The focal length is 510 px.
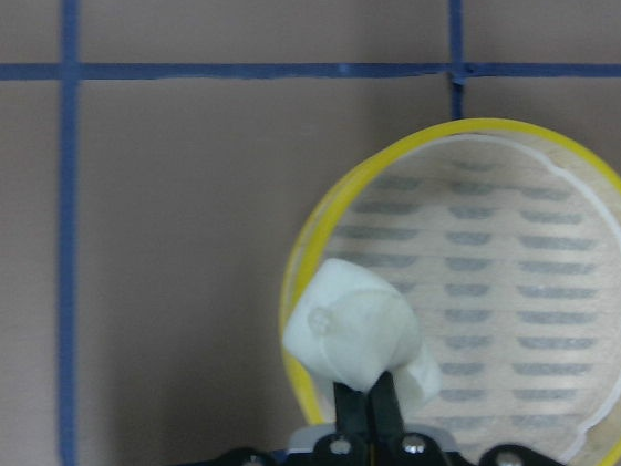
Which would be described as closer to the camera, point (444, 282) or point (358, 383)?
point (358, 383)

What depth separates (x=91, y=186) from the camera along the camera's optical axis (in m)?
0.310

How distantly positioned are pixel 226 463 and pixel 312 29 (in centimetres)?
28.8

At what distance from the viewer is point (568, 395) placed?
0.323m

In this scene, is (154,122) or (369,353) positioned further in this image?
(154,122)

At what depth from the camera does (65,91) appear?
30.9 cm

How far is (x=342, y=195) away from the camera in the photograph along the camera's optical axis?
28.4cm

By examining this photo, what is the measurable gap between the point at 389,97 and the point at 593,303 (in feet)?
0.618

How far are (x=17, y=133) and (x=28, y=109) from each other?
16mm

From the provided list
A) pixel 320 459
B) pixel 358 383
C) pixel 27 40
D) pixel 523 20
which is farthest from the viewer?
pixel 523 20

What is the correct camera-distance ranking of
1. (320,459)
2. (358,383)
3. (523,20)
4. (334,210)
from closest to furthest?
(320,459) < (358,383) < (334,210) < (523,20)

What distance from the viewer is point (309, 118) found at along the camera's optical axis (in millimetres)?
331

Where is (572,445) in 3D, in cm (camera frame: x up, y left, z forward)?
(-13.2, -16.2, 31.6)

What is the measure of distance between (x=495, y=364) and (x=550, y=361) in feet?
0.120

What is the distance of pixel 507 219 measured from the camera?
327mm

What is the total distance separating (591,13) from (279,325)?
1.030 ft

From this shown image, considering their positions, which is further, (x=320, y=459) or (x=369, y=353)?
(x=369, y=353)

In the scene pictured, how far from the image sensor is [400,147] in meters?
0.291

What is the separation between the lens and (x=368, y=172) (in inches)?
11.19

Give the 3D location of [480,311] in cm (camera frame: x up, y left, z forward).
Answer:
(-5.0, -10.8, 32.4)

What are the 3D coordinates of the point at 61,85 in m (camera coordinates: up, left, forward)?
(0.088, 0.149, 0.308)

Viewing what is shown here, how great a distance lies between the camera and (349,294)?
0.185 meters

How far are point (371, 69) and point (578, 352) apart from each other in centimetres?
22.7
